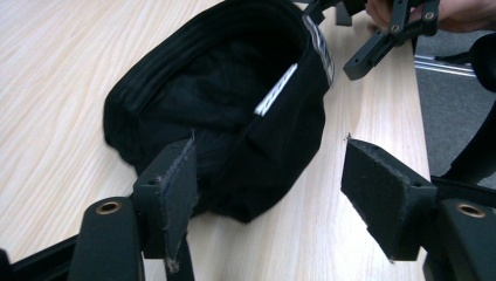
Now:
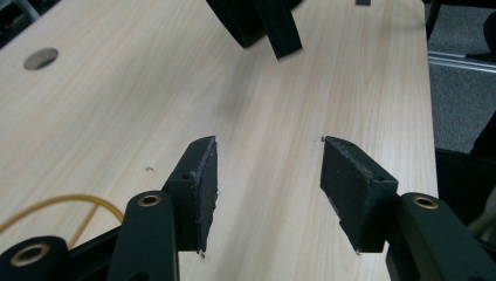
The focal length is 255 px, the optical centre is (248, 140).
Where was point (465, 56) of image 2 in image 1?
[434, 59]
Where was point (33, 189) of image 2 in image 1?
out of view
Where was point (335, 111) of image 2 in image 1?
[316, 163]
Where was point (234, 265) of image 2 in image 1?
out of view
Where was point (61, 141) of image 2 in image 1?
out of view
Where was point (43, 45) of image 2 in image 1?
out of view
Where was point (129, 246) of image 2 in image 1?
on the gripper
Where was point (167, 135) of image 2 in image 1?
hidden
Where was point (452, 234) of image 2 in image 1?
on the gripper
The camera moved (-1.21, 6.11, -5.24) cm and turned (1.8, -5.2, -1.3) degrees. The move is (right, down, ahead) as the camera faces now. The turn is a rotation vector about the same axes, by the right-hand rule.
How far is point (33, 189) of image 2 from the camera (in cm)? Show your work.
Same point in image 1: out of view, so can't triangulate
Depth by eye ≈ 25.5 cm
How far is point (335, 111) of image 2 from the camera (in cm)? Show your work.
Same point in image 1: (316, 163)
Lens distortion: small
Without the rotation = (316, 163) rotated by (-1.8, 5.2, 1.3) degrees = (341, 174)
Shift in y = 174 - 111 = 63 px
Pixels from centre = 174 - 140 = 34 px
Depth = (focal length · move down - pixels from centre · move ahead) / shift = (255 · 6.11 - 34 · (-5.24)) / 63 = (1558.05 - (-178.16)) / 63 = 1736.21 / 63 = 27.6 cm
